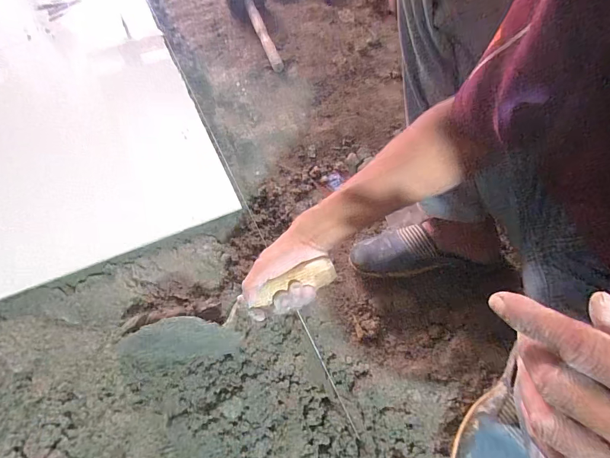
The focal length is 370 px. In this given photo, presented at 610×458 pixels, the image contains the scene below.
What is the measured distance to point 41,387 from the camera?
50.2 cm

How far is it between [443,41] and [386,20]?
71.7cm

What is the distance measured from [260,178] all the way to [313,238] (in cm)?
29.3

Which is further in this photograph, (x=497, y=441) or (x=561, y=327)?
(x=497, y=441)

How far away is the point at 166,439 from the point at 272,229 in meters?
0.341

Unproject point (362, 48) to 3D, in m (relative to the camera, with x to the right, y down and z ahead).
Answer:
(0.143, -0.446, 0.919)

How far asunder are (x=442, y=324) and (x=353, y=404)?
7.30 inches

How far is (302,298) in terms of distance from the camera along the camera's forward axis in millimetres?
456

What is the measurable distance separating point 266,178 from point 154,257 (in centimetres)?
25.3

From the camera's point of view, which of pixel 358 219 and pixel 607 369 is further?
pixel 358 219

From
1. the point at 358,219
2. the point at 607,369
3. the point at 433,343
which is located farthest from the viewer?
the point at 433,343

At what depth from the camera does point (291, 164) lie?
742 mm

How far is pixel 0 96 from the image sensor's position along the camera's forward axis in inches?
31.46

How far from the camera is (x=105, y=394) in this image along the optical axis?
1.622 ft

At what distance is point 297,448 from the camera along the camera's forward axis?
0.458m

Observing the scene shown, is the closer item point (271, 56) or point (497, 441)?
point (497, 441)

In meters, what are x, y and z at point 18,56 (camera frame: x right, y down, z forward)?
(-0.652, -0.391, 0.842)

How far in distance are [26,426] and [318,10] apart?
1045 mm

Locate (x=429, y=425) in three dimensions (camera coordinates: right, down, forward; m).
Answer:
(0.172, 0.272, 0.512)

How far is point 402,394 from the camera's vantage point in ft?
1.741

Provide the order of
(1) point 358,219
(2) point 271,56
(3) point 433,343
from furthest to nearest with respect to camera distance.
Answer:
(2) point 271,56, (3) point 433,343, (1) point 358,219

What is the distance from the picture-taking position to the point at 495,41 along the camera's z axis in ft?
0.894

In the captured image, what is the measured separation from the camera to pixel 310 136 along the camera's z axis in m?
0.771
